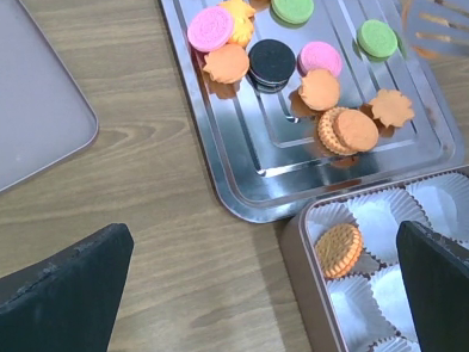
If the photo is rotated 180 degrees, on which side of the round orange cookie at (320,86) does the orange flower cookie at (392,106) appear, left or right? left
If an object sitting exactly at the photo's centre swapped places with the orange flower cookie at (392,106), which way would the orange flower cookie at (392,106) move, right or left? left
Would swinging the camera right bring the round orange cookie at (320,86) closer to the middle of the image? yes
